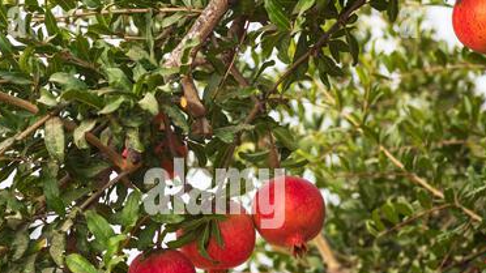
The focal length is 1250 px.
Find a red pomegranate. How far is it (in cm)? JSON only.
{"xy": [229, 251], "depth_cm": 135.3}
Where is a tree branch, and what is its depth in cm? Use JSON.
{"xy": [427, 184], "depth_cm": 200.1}
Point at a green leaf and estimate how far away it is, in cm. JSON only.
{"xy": [55, 139], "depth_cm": 127.4}
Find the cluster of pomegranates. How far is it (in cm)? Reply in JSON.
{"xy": [231, 250], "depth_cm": 135.4}
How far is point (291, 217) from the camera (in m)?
1.393
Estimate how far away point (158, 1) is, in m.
1.492
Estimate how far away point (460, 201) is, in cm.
187.3
